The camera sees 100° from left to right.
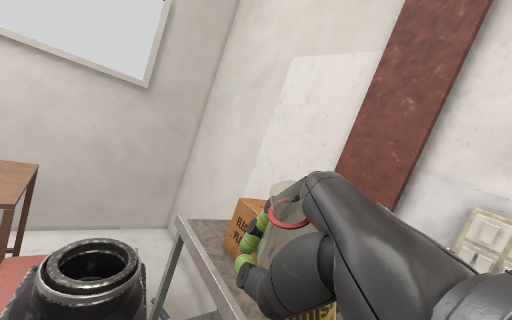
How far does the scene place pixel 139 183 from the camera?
5.864 feet

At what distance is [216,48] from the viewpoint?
1.80 m

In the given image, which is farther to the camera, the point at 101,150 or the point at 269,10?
the point at 101,150

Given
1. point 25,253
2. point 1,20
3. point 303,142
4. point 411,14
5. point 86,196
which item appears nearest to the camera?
point 411,14

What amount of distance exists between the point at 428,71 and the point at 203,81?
5.140ft

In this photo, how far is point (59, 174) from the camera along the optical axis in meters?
1.47

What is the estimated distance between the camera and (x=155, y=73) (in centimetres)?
160.5

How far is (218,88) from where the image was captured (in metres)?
1.78

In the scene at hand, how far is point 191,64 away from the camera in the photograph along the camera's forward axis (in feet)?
5.66

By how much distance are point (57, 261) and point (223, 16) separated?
204.4 centimetres

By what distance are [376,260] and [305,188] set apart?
6.4cm

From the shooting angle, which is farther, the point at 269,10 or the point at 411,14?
the point at 269,10

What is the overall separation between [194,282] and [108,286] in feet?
5.39

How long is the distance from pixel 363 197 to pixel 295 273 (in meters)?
0.05

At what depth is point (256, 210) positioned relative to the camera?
690 mm

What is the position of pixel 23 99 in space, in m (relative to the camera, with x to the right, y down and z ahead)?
(-1.363, -0.355, 1.267)

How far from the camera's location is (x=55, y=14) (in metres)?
1.23

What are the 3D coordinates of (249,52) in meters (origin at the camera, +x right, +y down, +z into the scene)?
(-0.046, -0.754, 1.517)

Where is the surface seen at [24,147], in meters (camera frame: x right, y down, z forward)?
(-1.428, -0.077, 1.333)

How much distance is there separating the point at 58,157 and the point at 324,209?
1899mm

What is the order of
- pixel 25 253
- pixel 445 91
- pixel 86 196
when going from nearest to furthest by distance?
pixel 445 91 < pixel 25 253 < pixel 86 196

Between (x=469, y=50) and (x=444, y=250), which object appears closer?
(x=444, y=250)

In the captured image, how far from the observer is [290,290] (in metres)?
0.09
